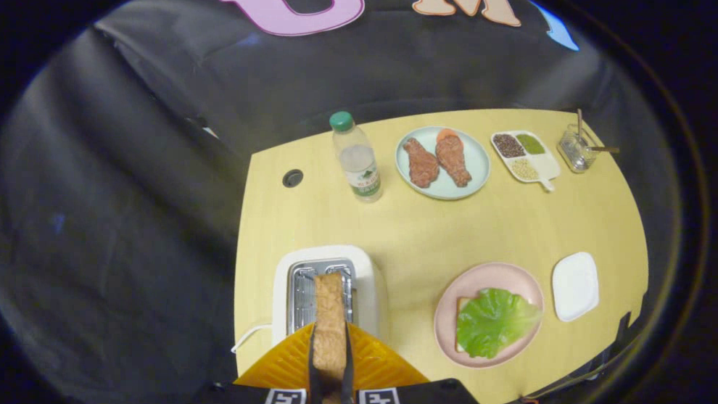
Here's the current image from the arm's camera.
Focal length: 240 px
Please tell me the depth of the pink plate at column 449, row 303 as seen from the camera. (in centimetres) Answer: about 33.6 centimetres
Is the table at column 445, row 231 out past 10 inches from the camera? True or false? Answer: true
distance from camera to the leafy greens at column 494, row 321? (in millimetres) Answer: about 287 millimetres
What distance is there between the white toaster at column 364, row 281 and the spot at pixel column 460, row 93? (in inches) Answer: about 29.2 inches
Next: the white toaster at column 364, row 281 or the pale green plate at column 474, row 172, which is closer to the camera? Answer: the white toaster
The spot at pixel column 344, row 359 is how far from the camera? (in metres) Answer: about 0.084 metres
